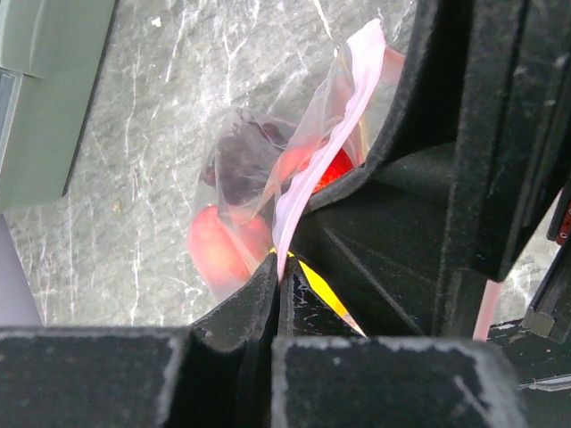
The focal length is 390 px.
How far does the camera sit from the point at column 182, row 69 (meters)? Approximately 0.448 meters
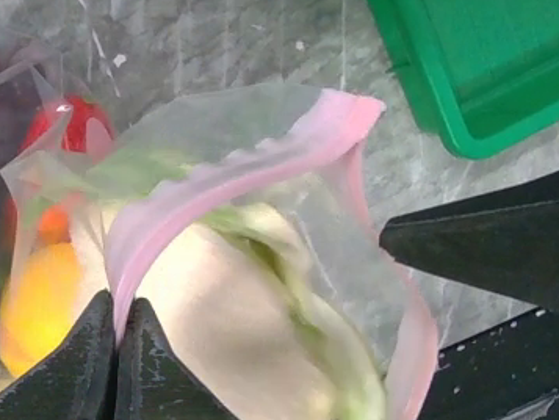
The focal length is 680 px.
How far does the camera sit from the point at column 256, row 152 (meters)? Approximately 0.159 meters
